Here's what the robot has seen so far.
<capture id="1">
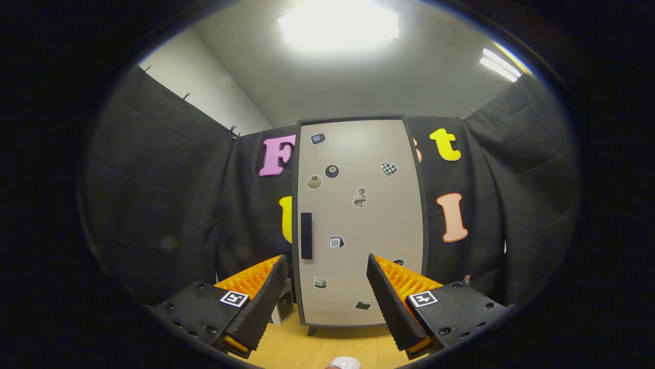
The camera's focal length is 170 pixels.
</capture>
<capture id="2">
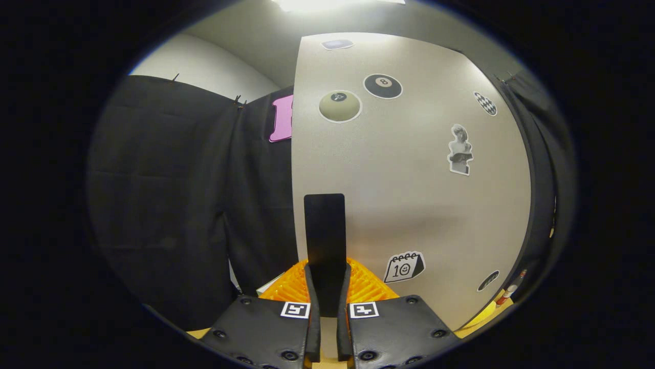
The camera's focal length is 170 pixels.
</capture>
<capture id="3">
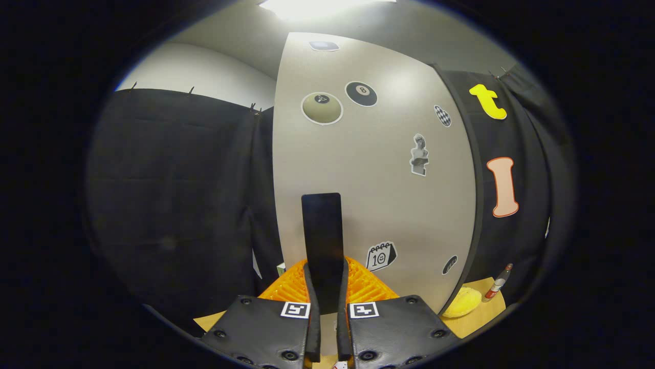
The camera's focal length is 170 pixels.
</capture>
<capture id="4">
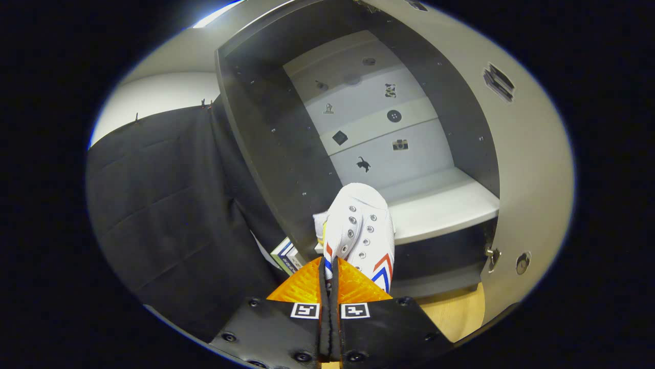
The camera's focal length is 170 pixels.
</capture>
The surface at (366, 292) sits 0.087 m from the camera.
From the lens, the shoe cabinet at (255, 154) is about 0.236 m away.
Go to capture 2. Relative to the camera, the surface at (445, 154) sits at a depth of 0.136 m.
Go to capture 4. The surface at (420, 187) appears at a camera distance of 0.356 m.
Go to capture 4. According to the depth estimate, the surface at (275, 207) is 0.240 m from the camera.
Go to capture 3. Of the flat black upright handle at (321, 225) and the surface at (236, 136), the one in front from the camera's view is the flat black upright handle at (321, 225).
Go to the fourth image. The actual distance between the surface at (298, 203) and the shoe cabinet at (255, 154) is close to 0.120 m.
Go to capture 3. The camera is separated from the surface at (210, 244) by 0.695 m.
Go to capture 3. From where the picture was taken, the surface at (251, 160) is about 1.008 m away.
